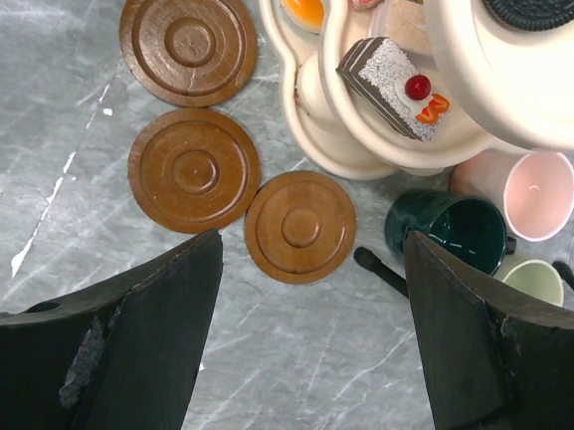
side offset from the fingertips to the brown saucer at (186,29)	left by 11.3 cm
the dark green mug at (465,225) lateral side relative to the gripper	right
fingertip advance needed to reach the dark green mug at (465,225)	14.8 cm
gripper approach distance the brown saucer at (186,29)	22.8 cm
